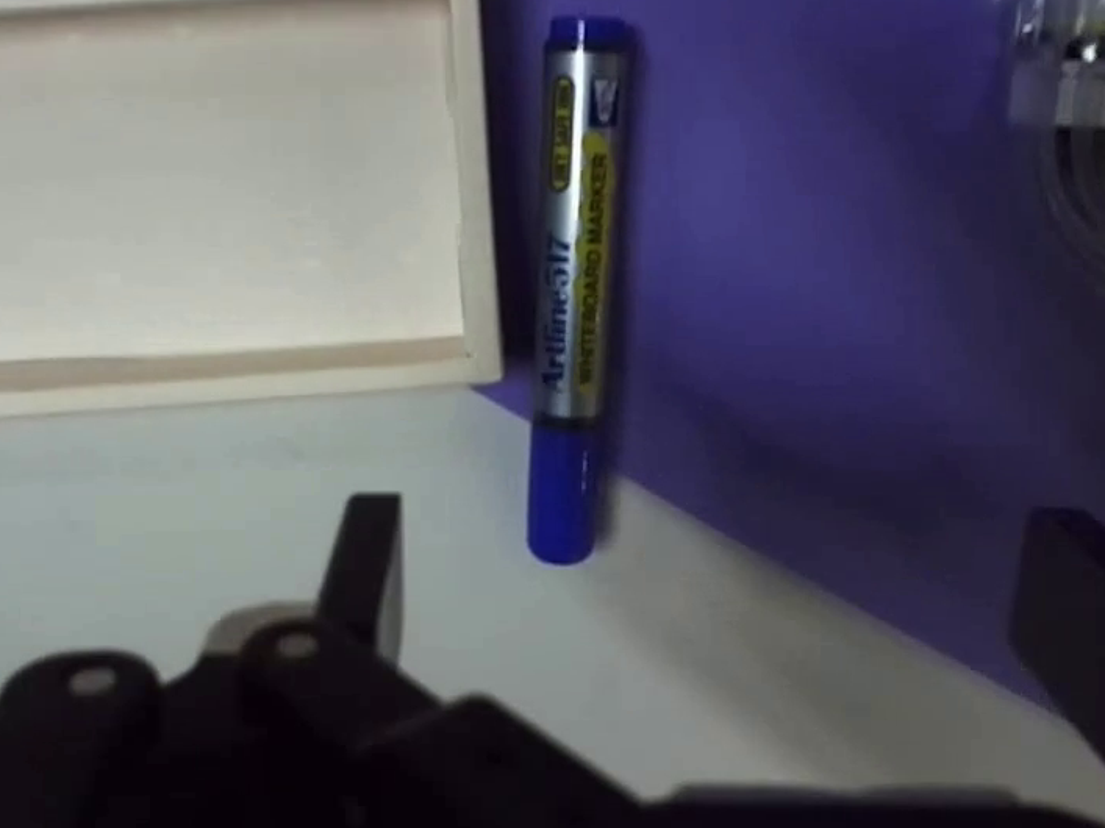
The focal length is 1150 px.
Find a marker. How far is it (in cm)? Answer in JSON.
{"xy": [579, 283], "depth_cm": 26.7}
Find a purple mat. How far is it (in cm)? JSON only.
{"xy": [808, 238], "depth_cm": 27.7}
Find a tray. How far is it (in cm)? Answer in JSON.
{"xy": [89, 197], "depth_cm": 26.9}
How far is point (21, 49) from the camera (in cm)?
26.0
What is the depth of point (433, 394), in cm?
28.8
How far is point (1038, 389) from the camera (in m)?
0.288
